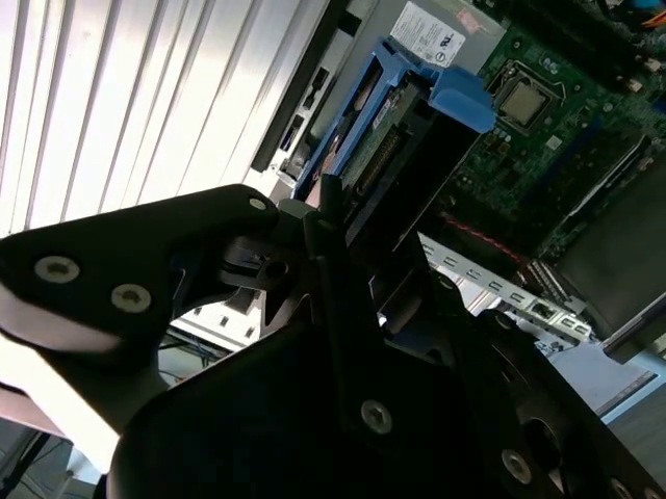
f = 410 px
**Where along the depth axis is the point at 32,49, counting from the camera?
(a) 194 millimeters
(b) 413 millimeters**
b

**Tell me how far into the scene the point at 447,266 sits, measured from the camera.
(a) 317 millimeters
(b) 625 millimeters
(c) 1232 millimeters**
a

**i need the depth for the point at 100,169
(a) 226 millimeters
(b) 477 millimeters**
b

